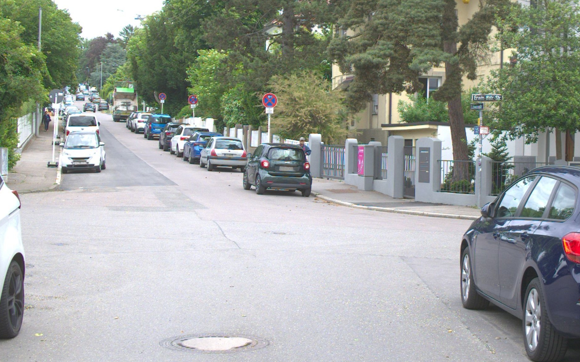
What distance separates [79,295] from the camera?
36.6ft

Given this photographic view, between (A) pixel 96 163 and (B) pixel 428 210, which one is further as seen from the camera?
(A) pixel 96 163

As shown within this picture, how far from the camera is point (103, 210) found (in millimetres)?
23380

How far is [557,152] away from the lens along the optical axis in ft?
110

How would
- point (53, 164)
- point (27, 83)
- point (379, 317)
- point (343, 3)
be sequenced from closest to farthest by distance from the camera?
point (379, 317), point (27, 83), point (53, 164), point (343, 3)

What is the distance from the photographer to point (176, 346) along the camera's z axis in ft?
28.1

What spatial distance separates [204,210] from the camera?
24.3 m

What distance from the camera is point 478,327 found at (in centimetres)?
994

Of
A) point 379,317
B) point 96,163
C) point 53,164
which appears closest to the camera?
point 379,317

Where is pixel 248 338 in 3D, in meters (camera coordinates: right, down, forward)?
(-0.35, 1.29, 8.95)

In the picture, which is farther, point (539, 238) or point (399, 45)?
point (399, 45)

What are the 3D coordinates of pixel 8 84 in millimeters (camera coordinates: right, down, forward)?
(-8444, -2896, 32457)

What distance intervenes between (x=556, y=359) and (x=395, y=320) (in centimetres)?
232

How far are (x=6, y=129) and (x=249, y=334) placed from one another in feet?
81.6

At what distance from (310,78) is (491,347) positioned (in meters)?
39.3

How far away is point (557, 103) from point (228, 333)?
19.3m

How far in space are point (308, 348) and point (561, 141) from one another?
2556 cm

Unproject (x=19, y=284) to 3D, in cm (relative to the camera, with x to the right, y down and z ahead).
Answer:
(-215, 82, 858)

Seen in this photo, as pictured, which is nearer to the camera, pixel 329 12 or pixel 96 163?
pixel 96 163

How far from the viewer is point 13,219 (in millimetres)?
8498

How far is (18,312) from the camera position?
8.58 metres

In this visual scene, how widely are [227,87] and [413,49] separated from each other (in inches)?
1082

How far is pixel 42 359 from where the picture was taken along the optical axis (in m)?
7.94
